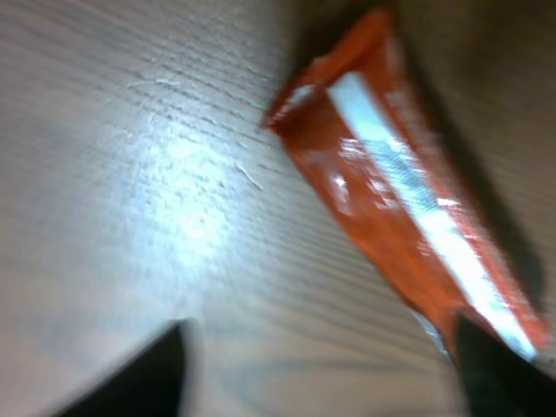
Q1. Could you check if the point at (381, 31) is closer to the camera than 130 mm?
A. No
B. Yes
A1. B

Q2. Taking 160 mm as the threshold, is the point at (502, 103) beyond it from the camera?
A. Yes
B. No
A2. B

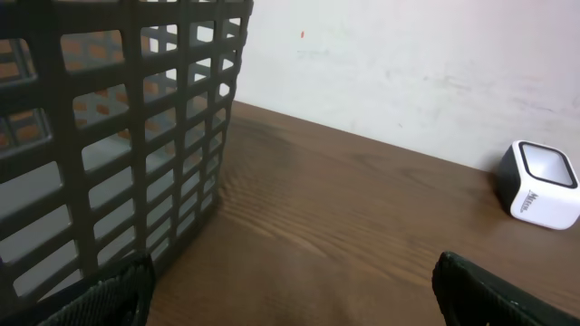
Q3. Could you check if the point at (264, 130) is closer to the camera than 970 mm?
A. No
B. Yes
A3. B

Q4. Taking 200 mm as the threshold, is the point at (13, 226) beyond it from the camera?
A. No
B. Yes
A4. A

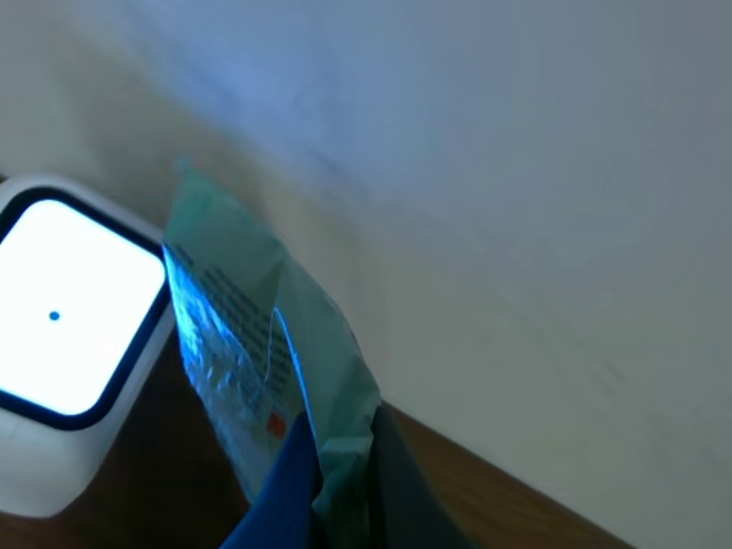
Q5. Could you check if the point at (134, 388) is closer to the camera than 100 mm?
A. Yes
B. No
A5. B

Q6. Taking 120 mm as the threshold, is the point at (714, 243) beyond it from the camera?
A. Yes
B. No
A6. A

